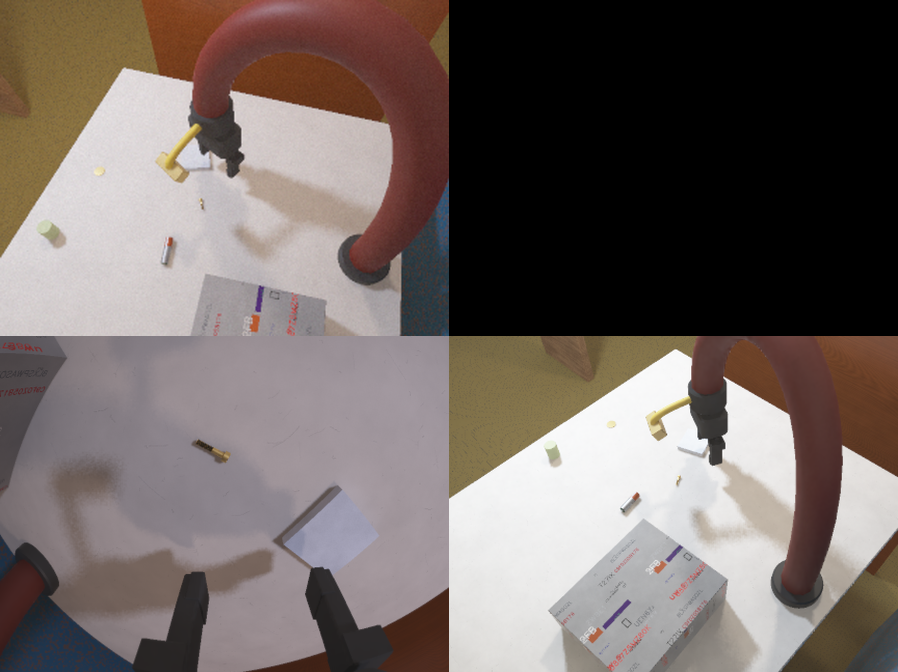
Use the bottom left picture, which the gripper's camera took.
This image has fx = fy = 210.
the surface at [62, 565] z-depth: 21.6 centimeters
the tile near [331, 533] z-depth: 14.6 centimeters
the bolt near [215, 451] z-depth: 13.5 centimeters
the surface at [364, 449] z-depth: 12.6 centimeters
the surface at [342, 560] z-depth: 15.5 centimeters
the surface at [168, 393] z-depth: 12.7 centimeters
